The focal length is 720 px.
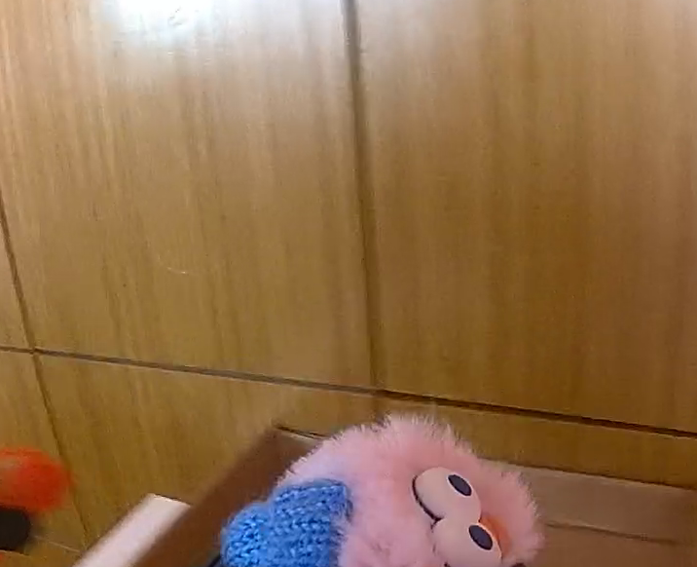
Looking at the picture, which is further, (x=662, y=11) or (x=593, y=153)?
(x=593, y=153)

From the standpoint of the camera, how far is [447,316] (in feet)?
1.477

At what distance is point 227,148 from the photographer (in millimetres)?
474

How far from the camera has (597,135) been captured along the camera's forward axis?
0.378m

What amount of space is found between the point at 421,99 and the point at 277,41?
9.9 centimetres

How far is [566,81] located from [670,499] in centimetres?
26.6

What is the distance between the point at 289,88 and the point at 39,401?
0.398 metres

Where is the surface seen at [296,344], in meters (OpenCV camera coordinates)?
(-0.036, 0.042, 0.503)

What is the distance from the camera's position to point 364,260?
0.462 meters

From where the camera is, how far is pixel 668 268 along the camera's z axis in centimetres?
38.4

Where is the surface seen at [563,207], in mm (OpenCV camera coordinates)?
(121, -46, 400)

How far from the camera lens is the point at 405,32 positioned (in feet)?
1.321

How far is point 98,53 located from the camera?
0.489 meters

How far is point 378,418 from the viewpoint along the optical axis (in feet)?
1.625

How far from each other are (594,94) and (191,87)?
0.846 ft

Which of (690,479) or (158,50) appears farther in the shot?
(158,50)

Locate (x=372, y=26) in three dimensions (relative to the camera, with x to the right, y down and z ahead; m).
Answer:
(0.013, -0.153, 0.409)

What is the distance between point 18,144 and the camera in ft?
1.794

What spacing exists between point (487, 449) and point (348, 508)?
365 millimetres

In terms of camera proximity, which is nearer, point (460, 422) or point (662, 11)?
point (662, 11)

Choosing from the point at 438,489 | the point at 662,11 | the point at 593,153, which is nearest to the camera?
the point at 438,489

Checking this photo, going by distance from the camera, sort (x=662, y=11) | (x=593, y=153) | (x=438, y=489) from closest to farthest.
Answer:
(x=438, y=489)
(x=662, y=11)
(x=593, y=153)

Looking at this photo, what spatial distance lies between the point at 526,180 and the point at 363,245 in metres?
0.113
